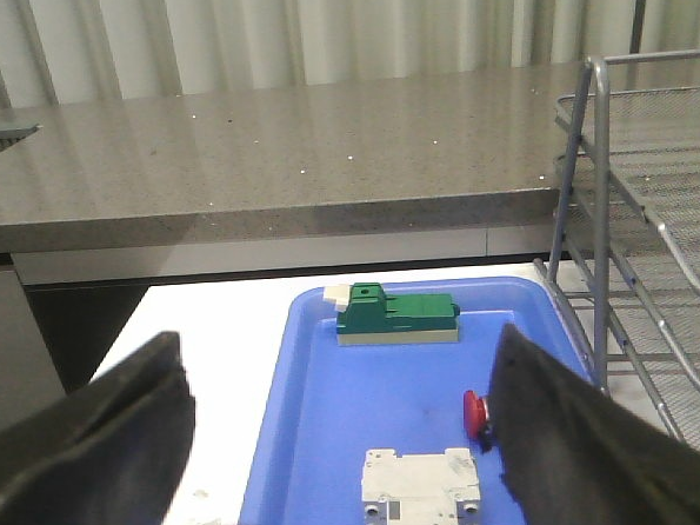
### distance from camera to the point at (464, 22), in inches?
I'd say 44.9in.

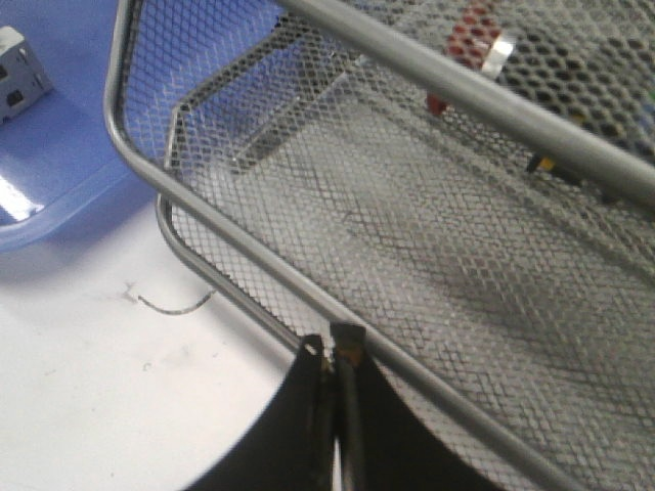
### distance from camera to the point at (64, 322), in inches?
I'd say 8.8in.

